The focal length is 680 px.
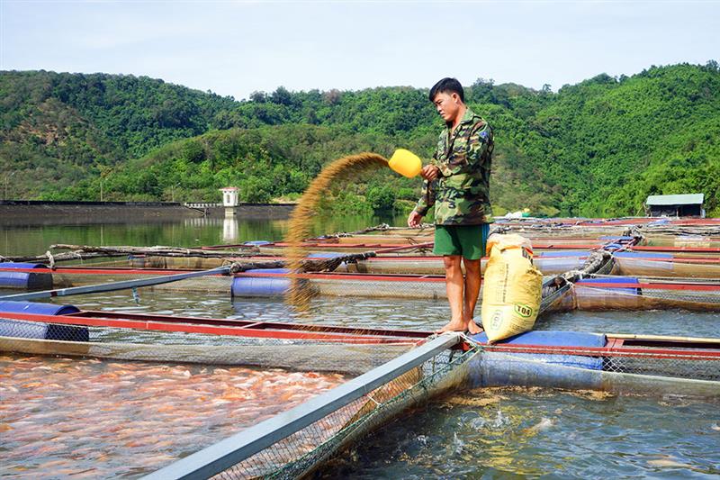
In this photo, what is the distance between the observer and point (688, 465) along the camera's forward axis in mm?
3797

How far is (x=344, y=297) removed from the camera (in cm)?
1112

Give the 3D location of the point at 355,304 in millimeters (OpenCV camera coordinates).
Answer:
(-64, 1020, 10672)

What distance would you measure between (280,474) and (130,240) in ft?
90.6

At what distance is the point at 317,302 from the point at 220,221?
155ft

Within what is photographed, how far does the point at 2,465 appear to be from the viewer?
4.06 metres

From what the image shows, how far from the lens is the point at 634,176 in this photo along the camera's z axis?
7019 cm

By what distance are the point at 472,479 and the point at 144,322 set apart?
393 cm

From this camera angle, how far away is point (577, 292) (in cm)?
948

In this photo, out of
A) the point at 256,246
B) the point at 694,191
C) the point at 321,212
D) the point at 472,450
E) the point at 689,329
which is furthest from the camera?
the point at 694,191

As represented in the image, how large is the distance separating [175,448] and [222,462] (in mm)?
1558

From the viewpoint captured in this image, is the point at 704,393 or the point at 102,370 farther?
the point at 102,370

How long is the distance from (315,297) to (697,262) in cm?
674

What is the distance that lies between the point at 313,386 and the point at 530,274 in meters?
1.99

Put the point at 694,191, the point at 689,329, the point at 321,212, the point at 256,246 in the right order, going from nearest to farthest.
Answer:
the point at 321,212 → the point at 689,329 → the point at 256,246 → the point at 694,191

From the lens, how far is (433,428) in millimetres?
4445

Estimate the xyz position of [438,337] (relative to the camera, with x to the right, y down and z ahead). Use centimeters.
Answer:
(61, 75, 526)

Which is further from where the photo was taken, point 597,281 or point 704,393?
point 597,281

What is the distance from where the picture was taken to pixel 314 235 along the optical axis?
5715 millimetres

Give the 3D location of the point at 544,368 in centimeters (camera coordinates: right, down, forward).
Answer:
(138, 96, 505)

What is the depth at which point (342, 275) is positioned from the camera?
1119 centimetres

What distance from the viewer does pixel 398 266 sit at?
13328mm

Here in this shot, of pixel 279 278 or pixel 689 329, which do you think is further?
pixel 279 278
